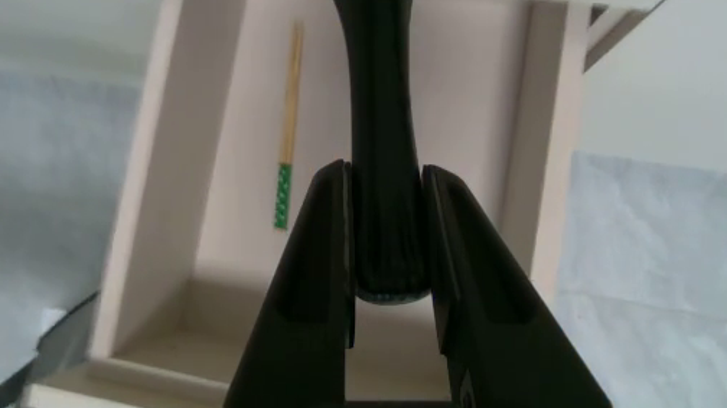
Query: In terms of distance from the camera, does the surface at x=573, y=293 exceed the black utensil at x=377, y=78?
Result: yes
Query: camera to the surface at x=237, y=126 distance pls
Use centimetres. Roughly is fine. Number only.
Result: 53
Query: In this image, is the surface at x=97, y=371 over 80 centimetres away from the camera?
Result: no
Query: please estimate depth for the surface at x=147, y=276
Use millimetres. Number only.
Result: 426
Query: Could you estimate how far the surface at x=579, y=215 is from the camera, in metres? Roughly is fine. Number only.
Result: 0.88
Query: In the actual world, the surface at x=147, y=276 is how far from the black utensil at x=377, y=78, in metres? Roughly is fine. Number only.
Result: 0.37
